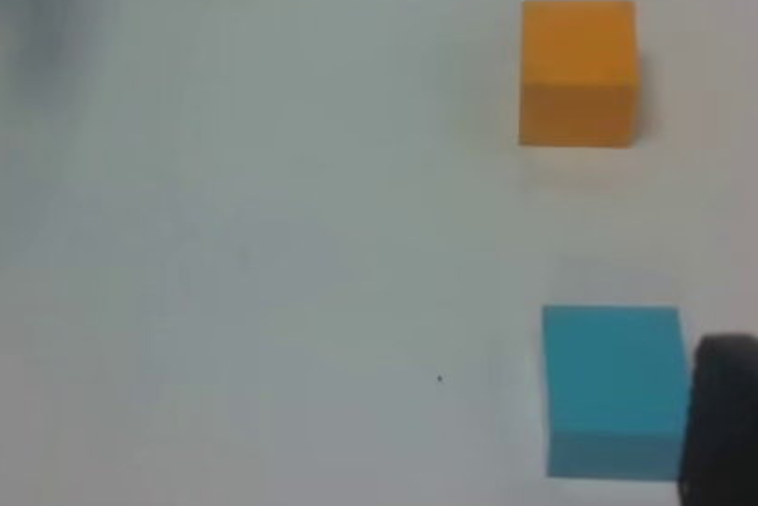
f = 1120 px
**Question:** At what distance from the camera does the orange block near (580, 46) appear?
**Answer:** 15.0 inches, roughly.

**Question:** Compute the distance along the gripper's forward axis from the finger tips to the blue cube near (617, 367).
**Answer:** 6.5 inches ahead.

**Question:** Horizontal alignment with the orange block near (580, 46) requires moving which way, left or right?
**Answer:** My answer: right.

